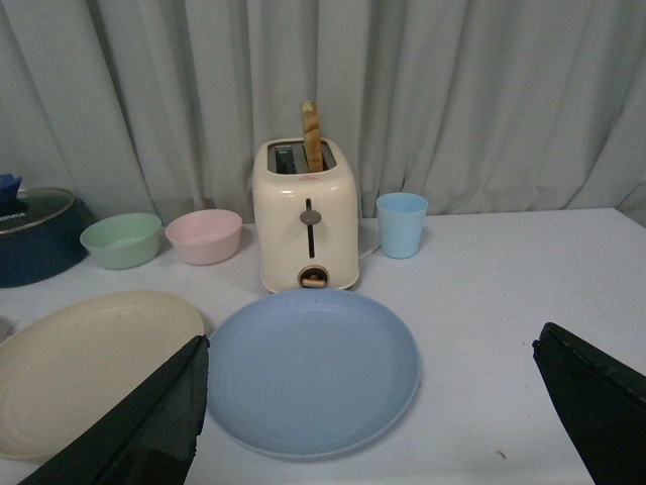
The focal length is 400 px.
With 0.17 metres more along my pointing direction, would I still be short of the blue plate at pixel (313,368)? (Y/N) Y.
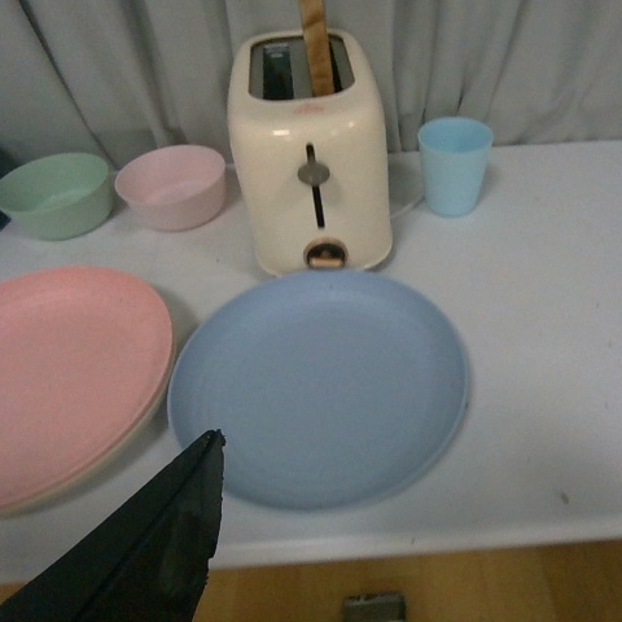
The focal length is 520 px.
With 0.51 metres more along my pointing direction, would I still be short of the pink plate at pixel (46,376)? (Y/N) N.
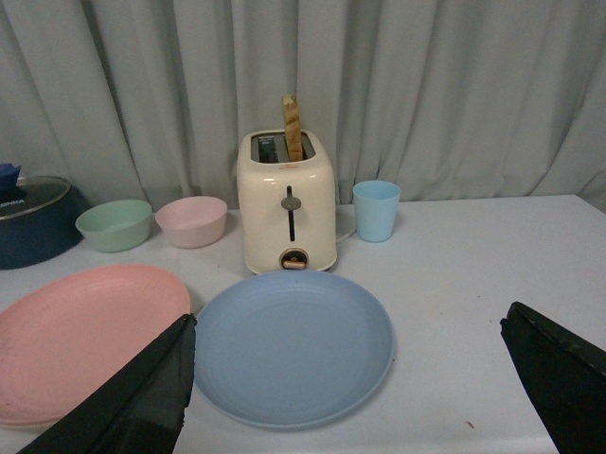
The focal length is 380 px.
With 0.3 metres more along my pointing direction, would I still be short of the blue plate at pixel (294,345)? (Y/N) N.
